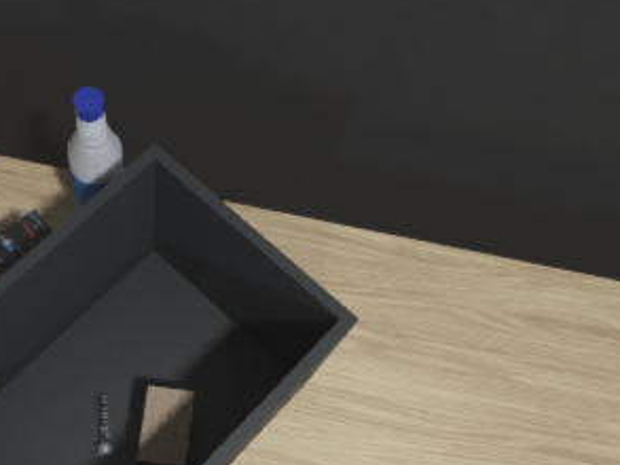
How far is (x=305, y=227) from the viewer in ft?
3.184

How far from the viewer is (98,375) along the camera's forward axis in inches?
32.67

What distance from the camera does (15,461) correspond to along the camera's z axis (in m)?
0.769

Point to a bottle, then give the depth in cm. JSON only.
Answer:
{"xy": [92, 146], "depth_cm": 76.6}

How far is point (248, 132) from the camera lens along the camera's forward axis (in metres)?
1.082

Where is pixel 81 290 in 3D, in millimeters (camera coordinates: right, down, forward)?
(-252, 63, 797)

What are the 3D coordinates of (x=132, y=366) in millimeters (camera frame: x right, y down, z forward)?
(-206, 156, 843)

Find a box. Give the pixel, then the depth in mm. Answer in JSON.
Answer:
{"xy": [166, 430], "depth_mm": 756}

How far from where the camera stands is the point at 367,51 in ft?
2.997

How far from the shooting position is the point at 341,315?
0.688 meters

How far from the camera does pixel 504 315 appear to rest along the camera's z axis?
97.1cm

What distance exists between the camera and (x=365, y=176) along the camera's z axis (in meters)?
1.151
